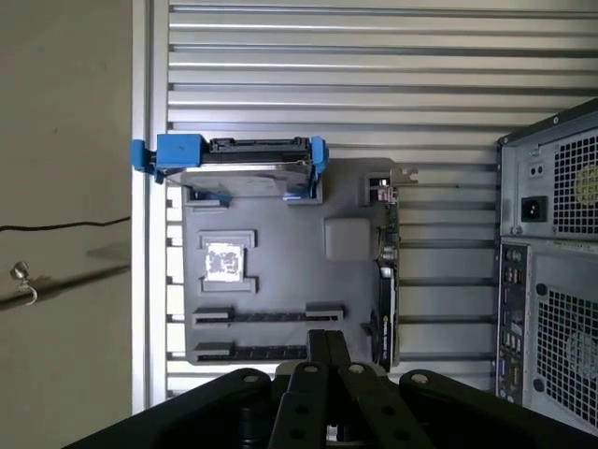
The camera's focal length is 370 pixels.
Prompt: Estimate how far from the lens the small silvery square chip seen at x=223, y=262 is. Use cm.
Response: 36.0 centimetres.

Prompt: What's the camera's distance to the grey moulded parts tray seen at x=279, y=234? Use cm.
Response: 37.1 centimetres.

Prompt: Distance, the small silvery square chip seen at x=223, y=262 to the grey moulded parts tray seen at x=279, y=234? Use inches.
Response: 2.4 inches.

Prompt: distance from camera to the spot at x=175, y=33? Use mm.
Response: 375 millimetres.

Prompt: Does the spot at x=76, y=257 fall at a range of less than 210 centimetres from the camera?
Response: Yes.

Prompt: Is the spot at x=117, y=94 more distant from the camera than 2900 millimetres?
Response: No.

